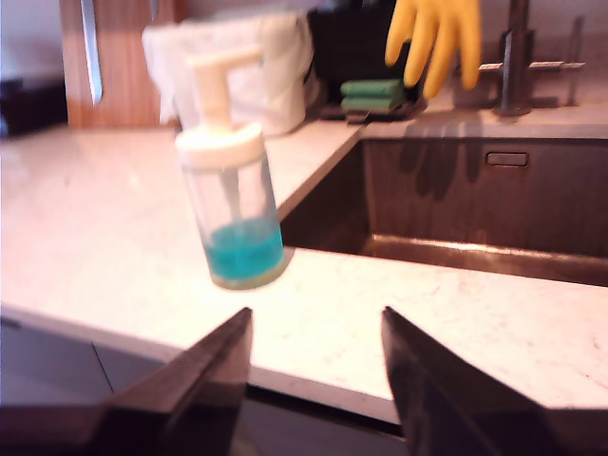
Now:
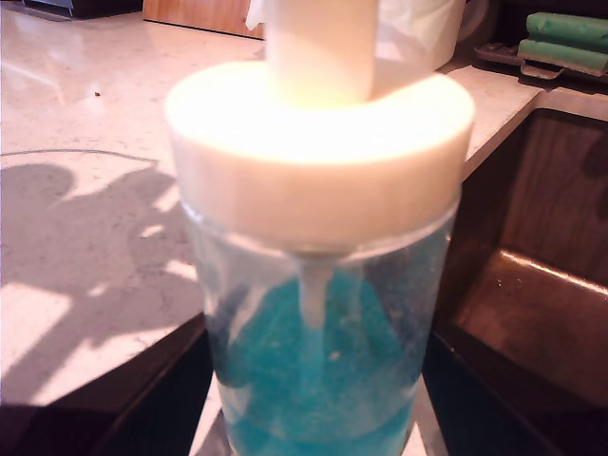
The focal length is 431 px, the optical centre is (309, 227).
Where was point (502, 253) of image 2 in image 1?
[373, 236]
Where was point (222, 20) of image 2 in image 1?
[138, 120]
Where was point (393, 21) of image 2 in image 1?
[259, 102]
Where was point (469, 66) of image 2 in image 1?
[317, 121]
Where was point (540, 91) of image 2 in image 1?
[359, 128]
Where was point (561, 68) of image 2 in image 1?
[368, 112]
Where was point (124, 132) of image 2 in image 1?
[101, 199]
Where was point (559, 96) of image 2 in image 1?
[371, 128]
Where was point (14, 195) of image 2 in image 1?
[51, 241]
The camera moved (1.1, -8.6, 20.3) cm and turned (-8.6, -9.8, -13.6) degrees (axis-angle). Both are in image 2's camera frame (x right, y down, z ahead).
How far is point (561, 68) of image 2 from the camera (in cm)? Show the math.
Match in image 1: (368, 112)
Lens distortion: small
With the camera's turn undone = (368, 112) rotated by (8.6, 9.8, 13.6) degrees = (487, 61)
Shift in x = 487 − 561 = -74 px
Pixels from centre = 487 − 309 = 178 px
Depth = (focal length × move right − pixels from centre × move ahead) ÷ shift = (431 × 1.1 − 178 × 20.3) ÷ (-74) = (474.1 − 3613.4) ÷ (-74) = -3139.3 ÷ (-74) = 42.4 cm
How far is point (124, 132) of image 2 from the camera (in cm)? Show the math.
Match in image 1: (101, 199)
Lens distortion: small
With the camera's turn undone = (101, 199) rotated by (8.6, 9.8, 13.6) degrees = (200, 99)
Shift in x = 200 − 124 = 76 px
Pixels from centre = 200 − 309 = -109 px
Depth = (focal length × move right − pixels from centre × move ahead) ÷ shift = (431 × 1.1 − (-109) × 20.3) ÷ 76 = (474.1 − (-2212.7)) ÷ 76 = 2686.8 ÷ 76 = 35.4 cm
